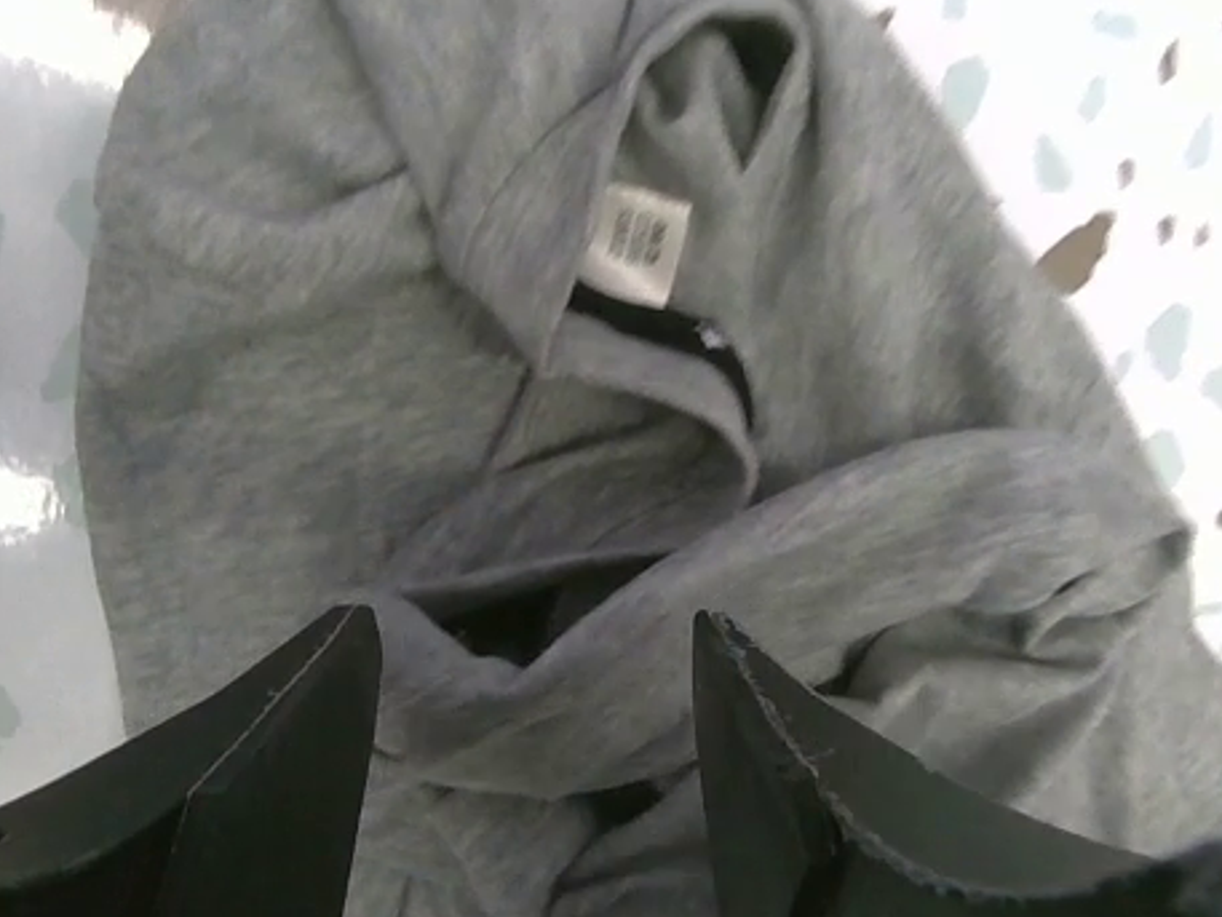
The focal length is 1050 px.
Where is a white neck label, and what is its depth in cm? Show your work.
Location: (635, 236)
Endpoints: (620, 300), (653, 193)
Size in pixels = √((653 − 620)² + (300 − 193)²) = 112 px
Physical size ≈ 2.1 cm
Depth = focal length × physical size ÷ size in pixels = 1050 × 2.1 ÷ 112 = 19.7 cm
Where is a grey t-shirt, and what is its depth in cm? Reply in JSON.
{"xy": [386, 343], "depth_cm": 20.6}
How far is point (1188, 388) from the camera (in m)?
0.270
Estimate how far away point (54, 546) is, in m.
0.198
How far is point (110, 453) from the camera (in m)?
0.193
